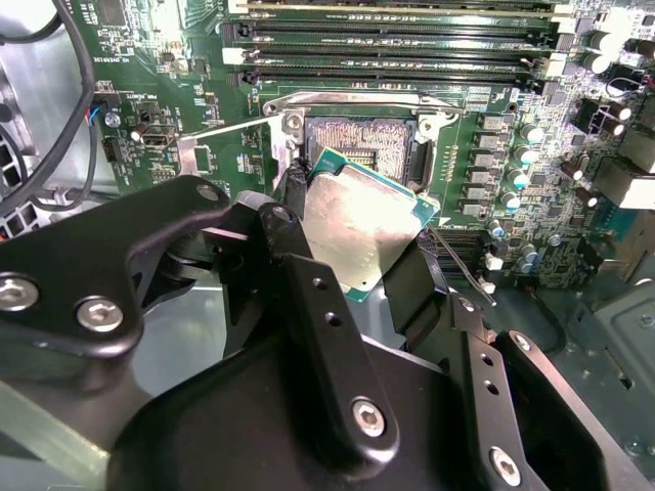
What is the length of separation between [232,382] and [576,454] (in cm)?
7.3

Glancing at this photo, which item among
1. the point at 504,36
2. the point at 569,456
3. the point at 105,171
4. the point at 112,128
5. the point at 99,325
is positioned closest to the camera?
the point at 99,325

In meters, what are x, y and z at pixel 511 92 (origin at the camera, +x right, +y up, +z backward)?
(0.095, 0.077, -0.206)

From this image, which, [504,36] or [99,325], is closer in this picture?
[99,325]

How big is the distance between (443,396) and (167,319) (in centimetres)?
20.8

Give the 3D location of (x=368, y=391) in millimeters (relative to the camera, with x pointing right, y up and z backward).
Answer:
(7, -25, -68)

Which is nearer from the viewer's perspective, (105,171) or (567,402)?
(567,402)

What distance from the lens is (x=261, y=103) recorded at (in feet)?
0.70

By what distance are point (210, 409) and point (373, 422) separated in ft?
0.08

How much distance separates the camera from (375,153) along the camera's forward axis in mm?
224

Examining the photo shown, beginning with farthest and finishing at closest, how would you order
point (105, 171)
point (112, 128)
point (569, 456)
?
1. point (105, 171)
2. point (112, 128)
3. point (569, 456)

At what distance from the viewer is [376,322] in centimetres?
25.8

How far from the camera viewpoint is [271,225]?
0.369 feet

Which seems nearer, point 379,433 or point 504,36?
point 379,433

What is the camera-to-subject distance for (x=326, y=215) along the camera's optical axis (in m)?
0.14

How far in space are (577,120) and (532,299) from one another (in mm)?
118

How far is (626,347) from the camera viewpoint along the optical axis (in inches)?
8.10

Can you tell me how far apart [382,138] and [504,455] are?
177mm

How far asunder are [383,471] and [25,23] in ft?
0.85

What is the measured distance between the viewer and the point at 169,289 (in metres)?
0.11

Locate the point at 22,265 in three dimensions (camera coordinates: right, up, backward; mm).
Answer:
(-49, -4, -65)

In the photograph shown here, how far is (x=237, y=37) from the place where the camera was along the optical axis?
0.18m

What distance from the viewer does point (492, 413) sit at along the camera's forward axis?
77 mm
